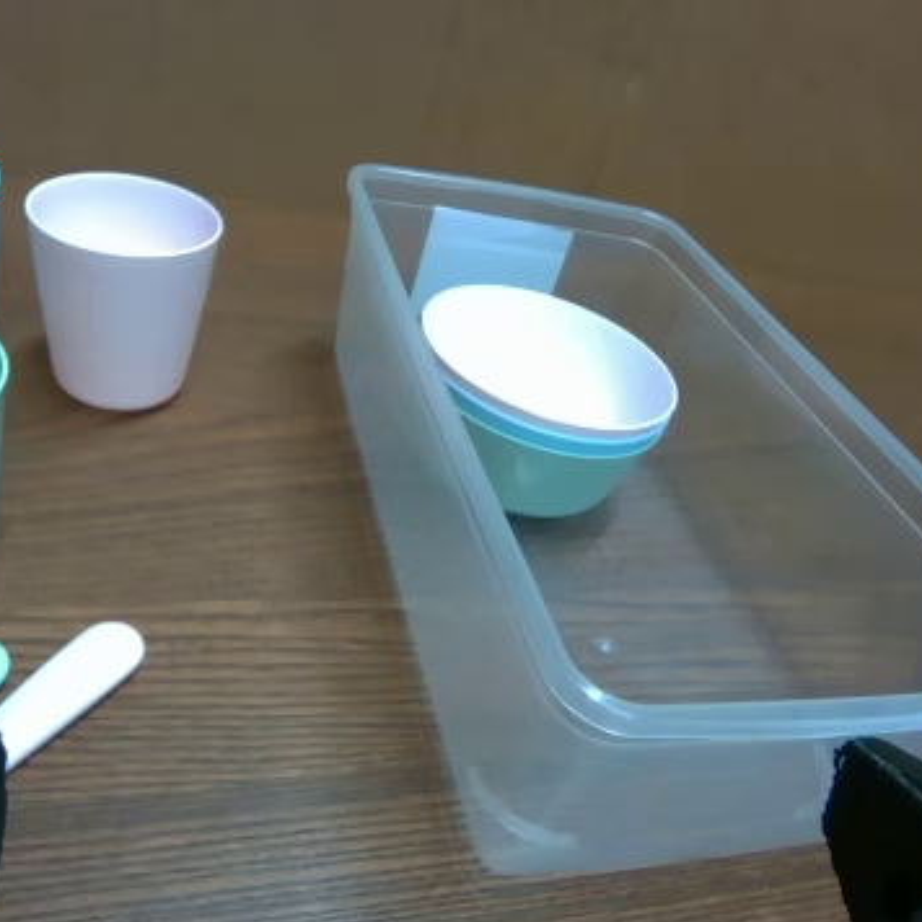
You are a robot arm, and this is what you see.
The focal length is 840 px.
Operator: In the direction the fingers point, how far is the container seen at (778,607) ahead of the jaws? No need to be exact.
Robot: 23 centimeters
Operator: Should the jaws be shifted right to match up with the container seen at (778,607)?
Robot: yep
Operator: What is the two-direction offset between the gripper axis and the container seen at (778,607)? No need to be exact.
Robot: right: 15 centimeters / down: 14 centimeters
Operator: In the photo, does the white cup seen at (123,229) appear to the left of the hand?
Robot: yep
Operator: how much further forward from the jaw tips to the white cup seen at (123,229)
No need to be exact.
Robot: 31 centimeters
